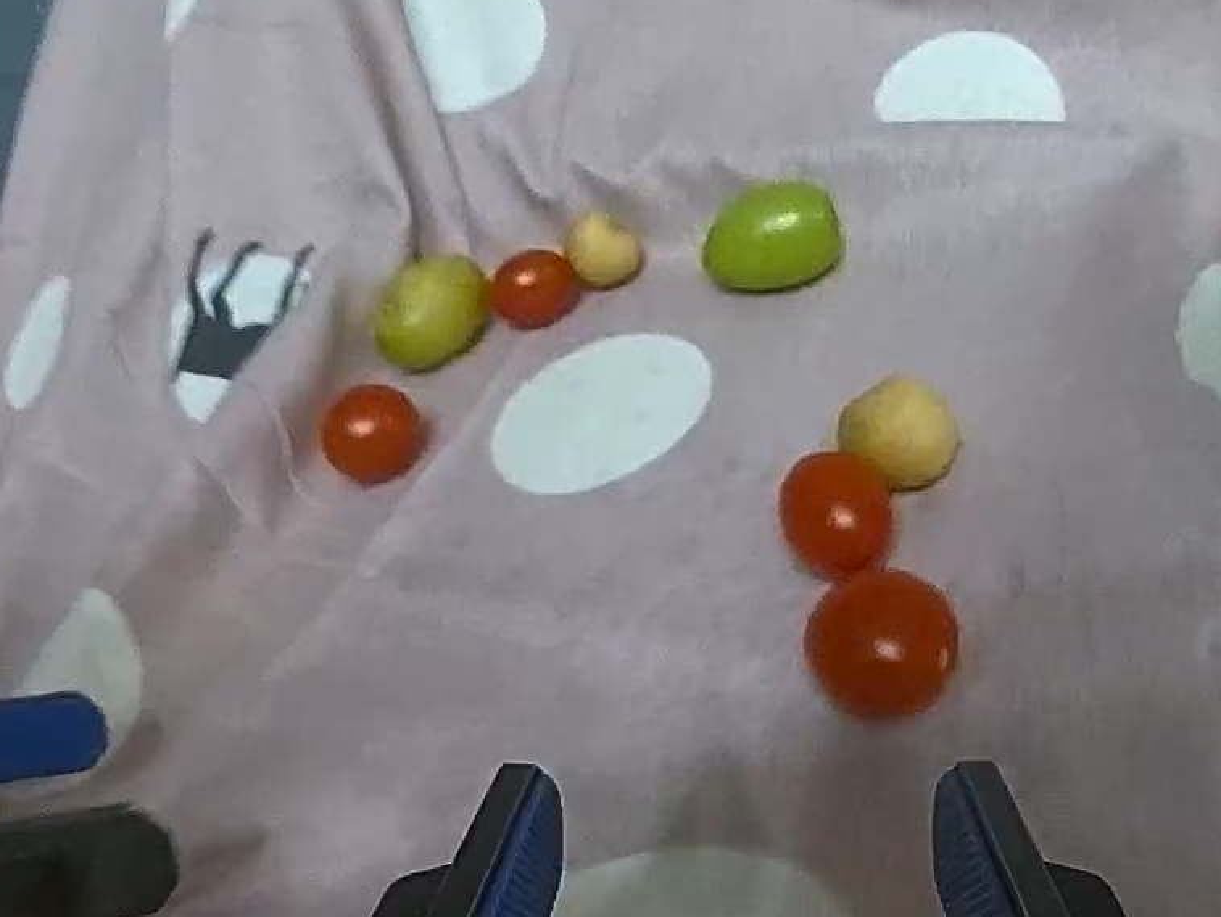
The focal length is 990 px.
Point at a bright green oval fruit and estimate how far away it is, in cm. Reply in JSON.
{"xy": [773, 234], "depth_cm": 29.4}
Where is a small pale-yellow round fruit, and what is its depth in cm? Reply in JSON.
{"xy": [899, 431], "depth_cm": 22.0}
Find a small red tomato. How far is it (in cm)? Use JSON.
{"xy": [533, 286], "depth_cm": 32.1}
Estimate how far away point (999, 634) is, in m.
0.188
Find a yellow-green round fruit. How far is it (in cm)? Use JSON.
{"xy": [429, 308], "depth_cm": 31.5}
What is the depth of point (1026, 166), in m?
0.286
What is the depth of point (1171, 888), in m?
0.124
